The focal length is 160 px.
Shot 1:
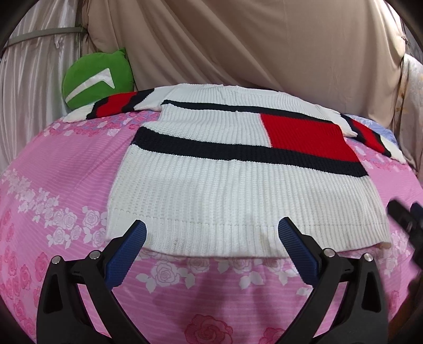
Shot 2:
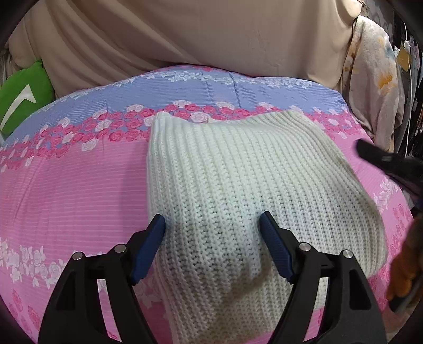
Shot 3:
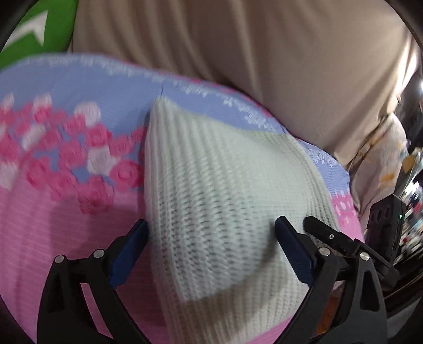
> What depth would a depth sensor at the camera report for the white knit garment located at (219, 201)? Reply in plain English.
The estimated depth of the white knit garment located at (219, 201) from the camera is 108 millimeters.
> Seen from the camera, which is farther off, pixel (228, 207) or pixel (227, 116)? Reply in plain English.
Between pixel (228, 207) and pixel (227, 116), the greater distance from the camera belongs to pixel (227, 116).
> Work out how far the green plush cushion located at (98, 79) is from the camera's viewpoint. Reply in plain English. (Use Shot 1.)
The picture puts the green plush cushion located at (98, 79) at a depth of 455 millimeters.
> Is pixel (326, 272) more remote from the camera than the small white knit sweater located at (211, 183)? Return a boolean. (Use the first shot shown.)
false
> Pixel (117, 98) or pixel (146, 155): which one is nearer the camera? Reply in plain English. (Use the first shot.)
In the depth comparison of pixel (117, 98) and pixel (146, 155), the closer one is pixel (146, 155).
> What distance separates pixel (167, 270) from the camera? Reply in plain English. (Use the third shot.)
Pixel (167, 270) is at a depth of 92 millimeters.
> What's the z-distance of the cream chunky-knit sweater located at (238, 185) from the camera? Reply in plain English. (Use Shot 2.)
Relative to the camera, the cream chunky-knit sweater located at (238, 185) sits at a depth of 126 millimeters.
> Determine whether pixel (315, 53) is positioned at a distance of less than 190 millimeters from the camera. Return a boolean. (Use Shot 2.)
false
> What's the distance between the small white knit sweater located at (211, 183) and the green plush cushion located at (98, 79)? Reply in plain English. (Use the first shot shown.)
Straight-line distance, the small white knit sweater located at (211, 183) to the green plush cushion located at (98, 79): 660 millimeters.
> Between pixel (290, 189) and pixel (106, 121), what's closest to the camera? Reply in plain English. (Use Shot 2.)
The nearer to the camera, of pixel (290, 189) and pixel (106, 121), is pixel (290, 189).
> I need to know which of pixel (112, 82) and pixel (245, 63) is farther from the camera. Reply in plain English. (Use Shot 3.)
Given pixel (112, 82) and pixel (245, 63), the farther one from the lens is pixel (245, 63).
